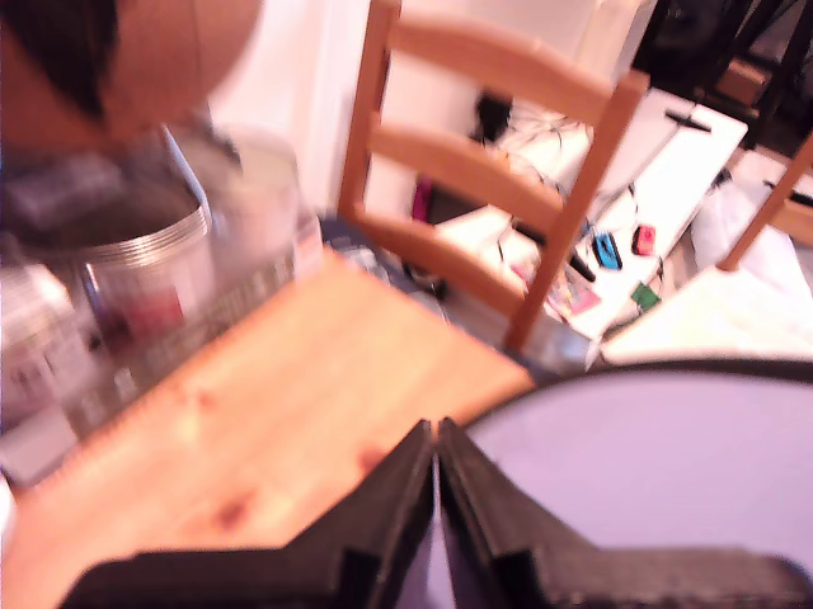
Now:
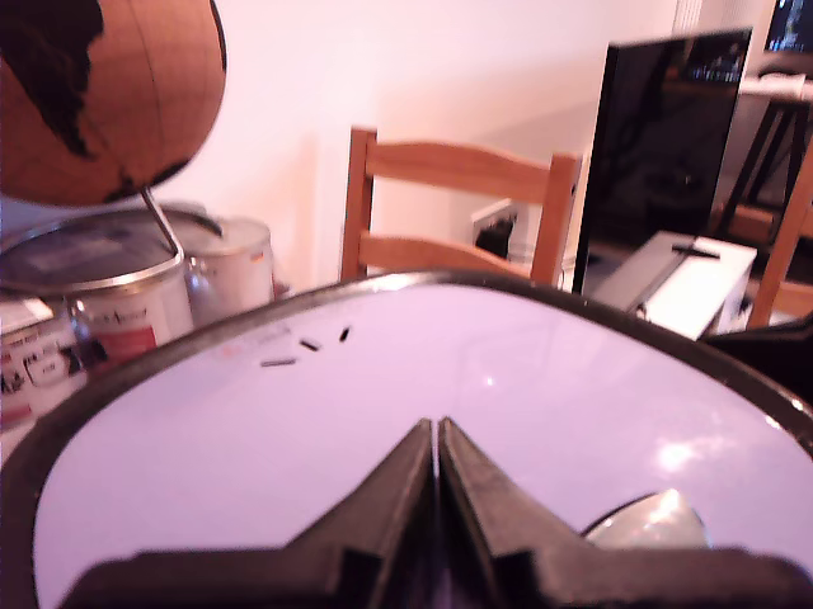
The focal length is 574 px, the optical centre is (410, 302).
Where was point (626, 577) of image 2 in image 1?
on the gripper
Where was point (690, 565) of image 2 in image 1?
on the gripper
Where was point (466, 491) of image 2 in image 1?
on the gripper
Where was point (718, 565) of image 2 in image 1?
on the gripper
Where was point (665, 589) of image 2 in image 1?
on the gripper
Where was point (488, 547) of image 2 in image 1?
on the gripper
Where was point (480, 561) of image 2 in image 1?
on the gripper
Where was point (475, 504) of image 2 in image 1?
on the gripper
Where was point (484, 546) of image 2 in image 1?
on the gripper
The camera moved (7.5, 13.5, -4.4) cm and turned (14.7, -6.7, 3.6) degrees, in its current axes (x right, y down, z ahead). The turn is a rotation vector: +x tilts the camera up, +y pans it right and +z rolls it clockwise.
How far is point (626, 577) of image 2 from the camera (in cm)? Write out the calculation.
Same point in image 1: it moves with the camera, so can't triangulate
Depth ≈ 5.3 cm
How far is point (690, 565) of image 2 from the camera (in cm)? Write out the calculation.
Same point in image 1: it moves with the camera, so can't triangulate
Depth ≈ 5.4 cm
